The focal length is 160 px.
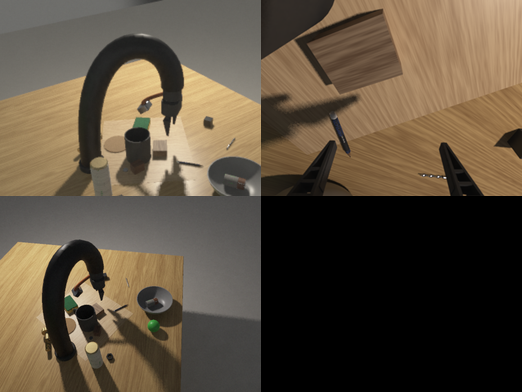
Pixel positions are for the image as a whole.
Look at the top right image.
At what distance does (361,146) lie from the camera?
235 millimetres

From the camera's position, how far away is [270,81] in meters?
0.17

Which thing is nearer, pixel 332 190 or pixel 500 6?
pixel 500 6

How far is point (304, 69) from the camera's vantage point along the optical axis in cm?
16.2

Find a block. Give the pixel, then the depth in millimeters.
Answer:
(358, 52), 128 millimeters

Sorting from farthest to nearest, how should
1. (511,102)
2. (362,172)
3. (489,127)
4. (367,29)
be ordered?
(362,172) > (489,127) > (511,102) > (367,29)

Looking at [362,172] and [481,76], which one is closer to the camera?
[481,76]

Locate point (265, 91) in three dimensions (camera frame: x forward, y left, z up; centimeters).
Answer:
(17.6, 13.7, 0.7)

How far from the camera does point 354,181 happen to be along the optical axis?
11.58 inches

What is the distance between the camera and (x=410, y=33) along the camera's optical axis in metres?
0.14

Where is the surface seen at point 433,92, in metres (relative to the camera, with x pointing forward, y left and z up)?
(0.183, -0.047, 0.006)

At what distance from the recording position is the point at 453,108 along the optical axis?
0.652ft

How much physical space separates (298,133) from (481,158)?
277 mm

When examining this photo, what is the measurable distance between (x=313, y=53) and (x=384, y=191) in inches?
11.64

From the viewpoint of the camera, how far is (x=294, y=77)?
0.548 feet

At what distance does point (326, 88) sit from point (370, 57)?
74 millimetres

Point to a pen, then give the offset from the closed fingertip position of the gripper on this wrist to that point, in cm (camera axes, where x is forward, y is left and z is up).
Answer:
[340,132], offset (10.3, 6.3, -1.4)

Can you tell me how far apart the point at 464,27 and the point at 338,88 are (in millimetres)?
125

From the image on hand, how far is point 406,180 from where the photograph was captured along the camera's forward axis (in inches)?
11.67
